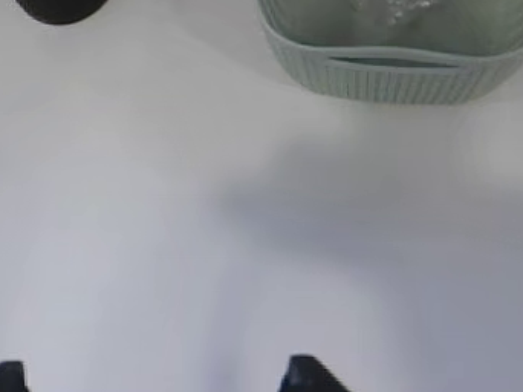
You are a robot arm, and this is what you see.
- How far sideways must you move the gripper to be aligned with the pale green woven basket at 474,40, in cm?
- About 20.1 centimeters to the right, I think.
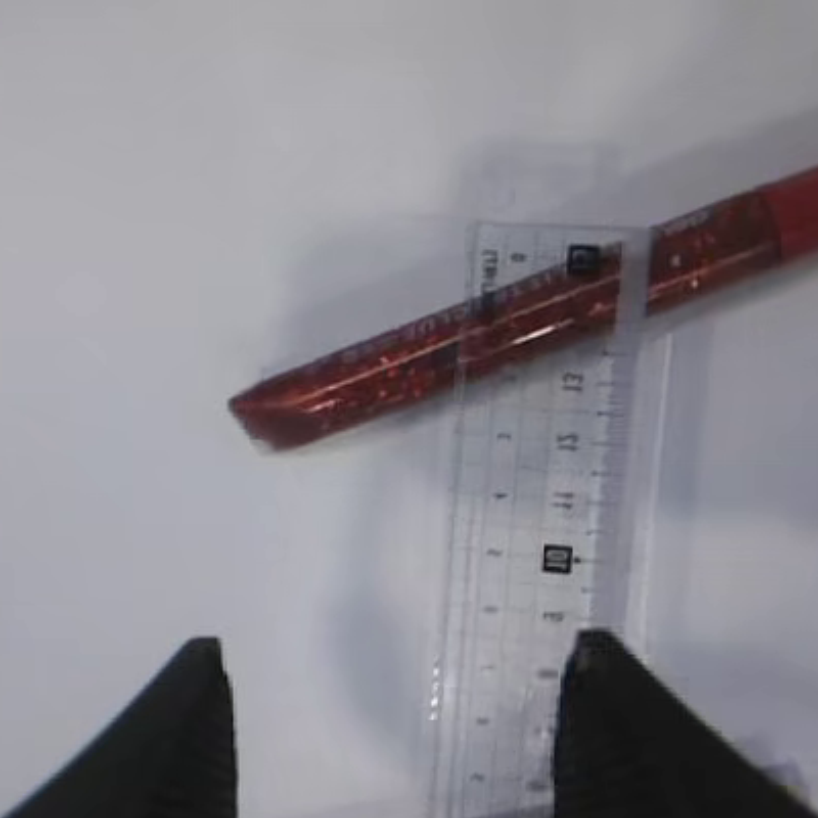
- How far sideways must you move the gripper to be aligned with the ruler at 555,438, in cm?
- About 3.0 centimeters to the right, I think.
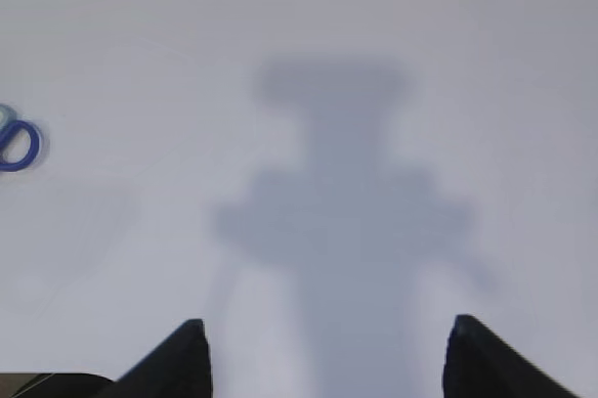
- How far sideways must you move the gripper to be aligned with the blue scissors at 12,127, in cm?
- About 19.8 centimeters to the left, I think.
